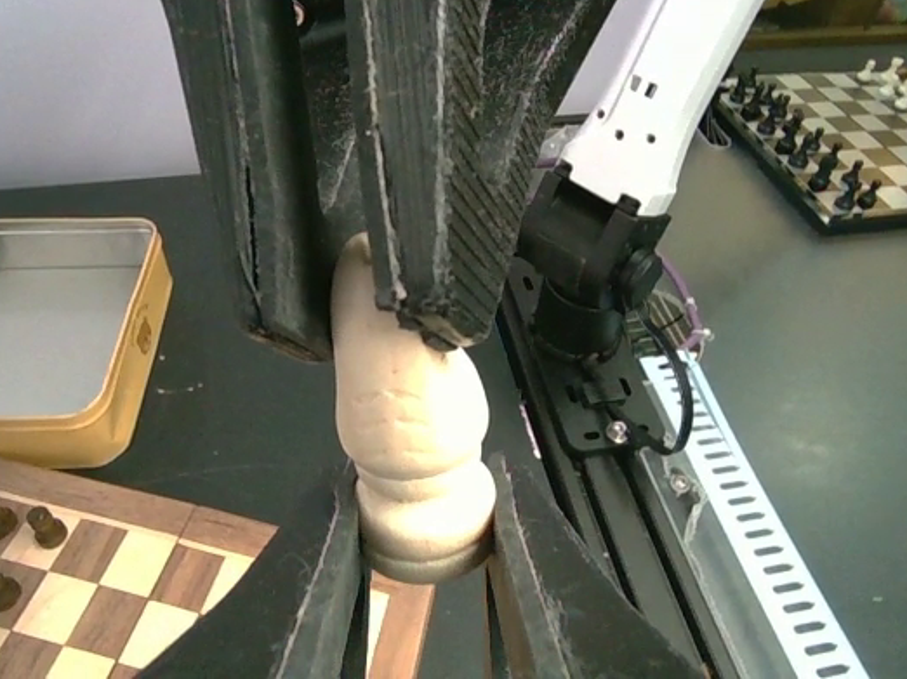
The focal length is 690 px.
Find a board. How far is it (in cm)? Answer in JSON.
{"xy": [141, 565], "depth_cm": 36.6}
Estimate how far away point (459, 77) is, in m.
0.06
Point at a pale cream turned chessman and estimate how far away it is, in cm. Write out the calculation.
Position in the image: (412, 402)
Edges: (335, 414), (486, 401)
Apparent size = sqrt((486 - 335)**2 + (414 - 401)**2) = 152 px
Physical size ~ 1.7 cm
Distance = focal length * physical size / apparent size = 690 * 1.7 / 152 = 7.7 cm
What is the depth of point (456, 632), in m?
0.37
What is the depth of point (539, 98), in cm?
8.2
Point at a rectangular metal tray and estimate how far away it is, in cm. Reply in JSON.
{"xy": [14, 330], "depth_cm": 51.2}
